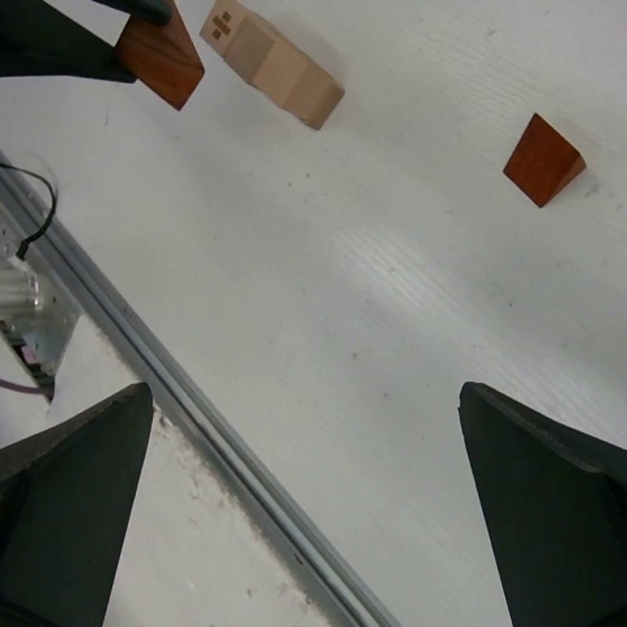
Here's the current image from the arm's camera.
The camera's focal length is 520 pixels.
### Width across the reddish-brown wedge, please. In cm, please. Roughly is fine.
3 cm

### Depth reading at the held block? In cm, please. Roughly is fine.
26 cm

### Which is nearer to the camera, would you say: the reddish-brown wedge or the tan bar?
the reddish-brown wedge

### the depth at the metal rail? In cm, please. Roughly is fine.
44 cm

